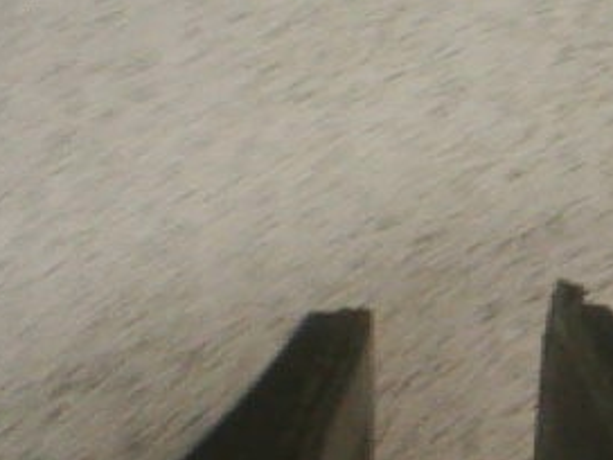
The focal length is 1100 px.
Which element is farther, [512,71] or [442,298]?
[512,71]

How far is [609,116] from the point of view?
296mm

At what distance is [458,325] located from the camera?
277 millimetres

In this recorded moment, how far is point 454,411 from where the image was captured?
0.27 m

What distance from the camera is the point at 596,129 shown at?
0.966 feet

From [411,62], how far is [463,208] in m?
0.04

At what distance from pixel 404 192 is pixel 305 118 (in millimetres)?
33

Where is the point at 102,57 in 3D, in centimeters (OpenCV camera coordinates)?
(-5.4, -4.6, 30.1)

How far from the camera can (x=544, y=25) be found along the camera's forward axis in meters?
0.30

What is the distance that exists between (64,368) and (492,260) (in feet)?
0.35

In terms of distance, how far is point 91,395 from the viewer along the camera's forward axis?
0.27m

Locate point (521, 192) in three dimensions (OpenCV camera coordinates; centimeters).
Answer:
(5.7, -0.9, 28.8)

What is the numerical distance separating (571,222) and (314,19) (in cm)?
9.0

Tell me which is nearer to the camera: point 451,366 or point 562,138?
point 451,366

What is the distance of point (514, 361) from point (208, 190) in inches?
3.49

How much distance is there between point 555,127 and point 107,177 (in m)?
0.12

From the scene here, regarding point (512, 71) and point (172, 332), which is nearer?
point (172, 332)

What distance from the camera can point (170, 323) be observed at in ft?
0.91

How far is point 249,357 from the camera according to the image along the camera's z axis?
0.27m

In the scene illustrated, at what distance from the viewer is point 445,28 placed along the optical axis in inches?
12.00

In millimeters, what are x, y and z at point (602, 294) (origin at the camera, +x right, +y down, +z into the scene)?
(76, 17, 279)
